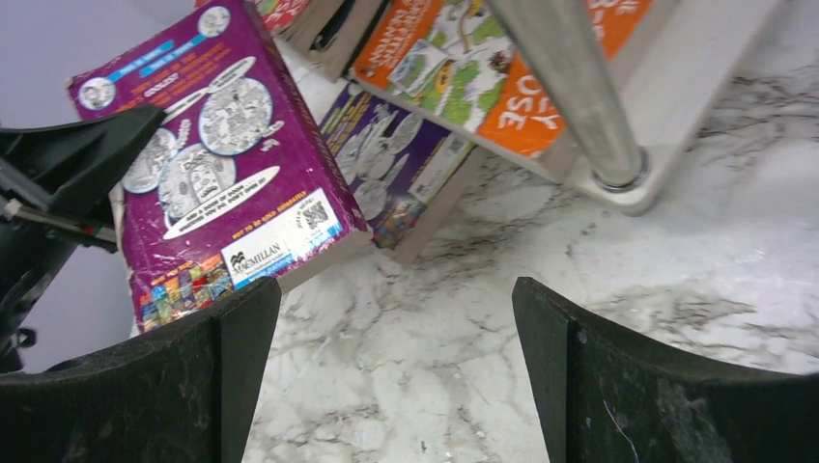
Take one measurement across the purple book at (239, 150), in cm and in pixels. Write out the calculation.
True size: about 13.2 cm
Endpoints: (115, 213), (310, 115)
Size in the image = sqrt((310 - 115)^2 + (213 - 115)^2) = 218 px
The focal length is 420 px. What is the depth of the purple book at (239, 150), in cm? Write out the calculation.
Distance = focal length * true size / size in the image = 420 * 13.2 / 218 = 25.4 cm
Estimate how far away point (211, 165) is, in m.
0.246
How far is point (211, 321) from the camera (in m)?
0.099
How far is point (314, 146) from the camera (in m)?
0.236
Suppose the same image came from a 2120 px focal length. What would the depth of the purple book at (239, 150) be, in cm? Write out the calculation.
Distance = focal length * true size / size in the image = 2120 * 13.2 / 218 = 128.4 cm
